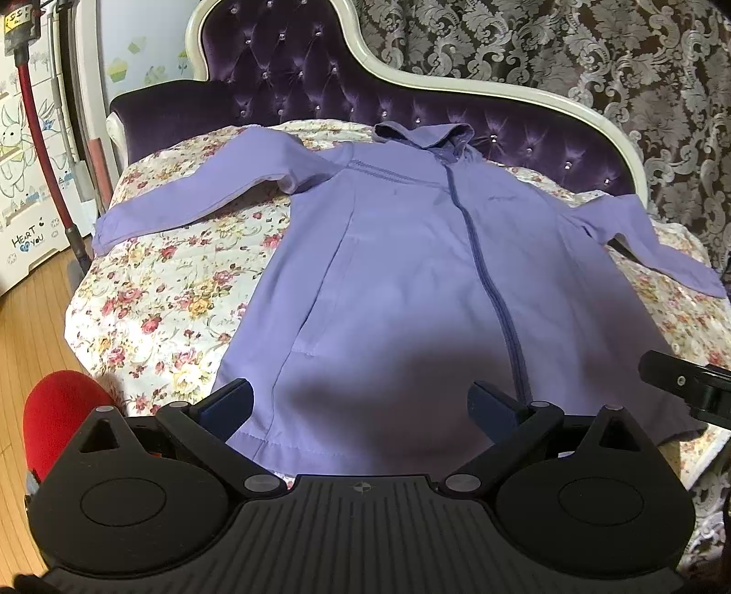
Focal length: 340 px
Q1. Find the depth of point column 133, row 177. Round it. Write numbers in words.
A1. Fifty-five centimetres

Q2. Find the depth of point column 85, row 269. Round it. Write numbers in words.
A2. Eighty-one centimetres

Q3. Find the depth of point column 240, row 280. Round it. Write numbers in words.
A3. Thirty-two centimetres

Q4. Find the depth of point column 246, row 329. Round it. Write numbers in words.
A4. Twenty-five centimetres

